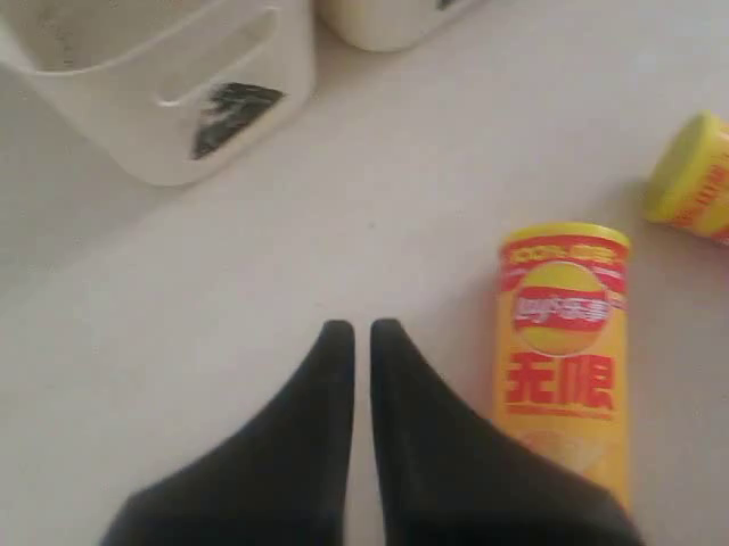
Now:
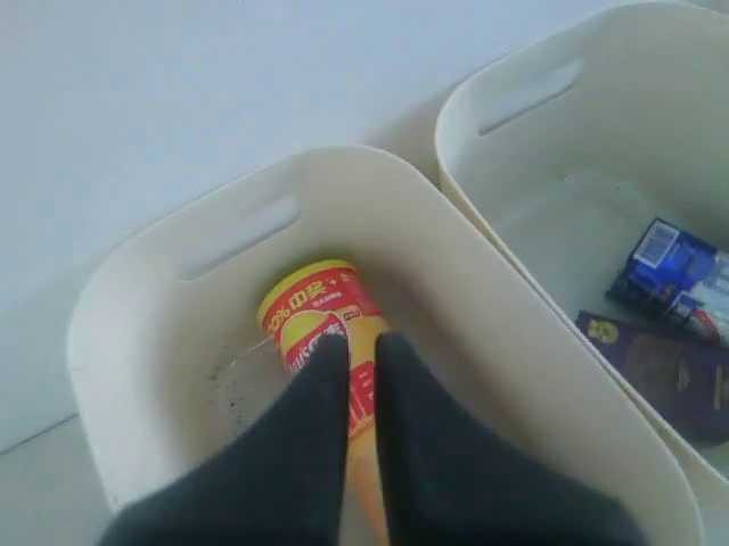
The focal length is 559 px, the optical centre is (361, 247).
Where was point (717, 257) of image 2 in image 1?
out of view
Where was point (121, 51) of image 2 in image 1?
out of view
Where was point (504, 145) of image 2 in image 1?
out of view
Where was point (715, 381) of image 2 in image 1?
out of view
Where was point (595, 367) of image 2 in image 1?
out of view
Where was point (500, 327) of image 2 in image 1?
out of view
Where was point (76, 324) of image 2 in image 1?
out of view
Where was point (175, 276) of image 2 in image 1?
out of view
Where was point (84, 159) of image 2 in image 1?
out of view
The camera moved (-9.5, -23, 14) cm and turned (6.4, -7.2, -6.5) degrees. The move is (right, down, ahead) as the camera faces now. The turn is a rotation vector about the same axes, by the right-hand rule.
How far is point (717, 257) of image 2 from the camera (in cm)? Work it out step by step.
In image 1: out of view, so can't triangulate
Estimated depth ≈ 32.3 cm
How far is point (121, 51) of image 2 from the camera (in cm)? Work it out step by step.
In image 1: out of view, so can't triangulate
Estimated depth ≈ 19.2 cm
